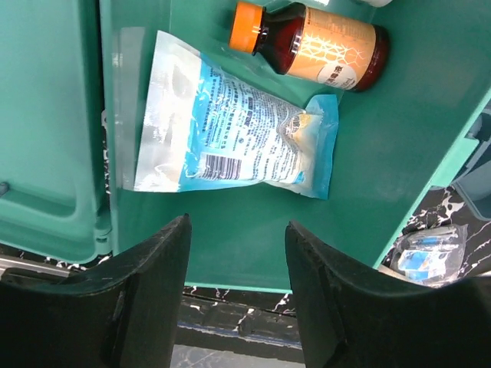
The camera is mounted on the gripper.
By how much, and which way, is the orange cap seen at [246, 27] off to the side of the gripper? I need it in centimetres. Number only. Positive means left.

-0.5

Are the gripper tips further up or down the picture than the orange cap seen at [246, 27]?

down

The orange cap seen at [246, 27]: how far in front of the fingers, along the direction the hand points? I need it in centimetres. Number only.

10.9

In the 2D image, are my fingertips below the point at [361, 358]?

no

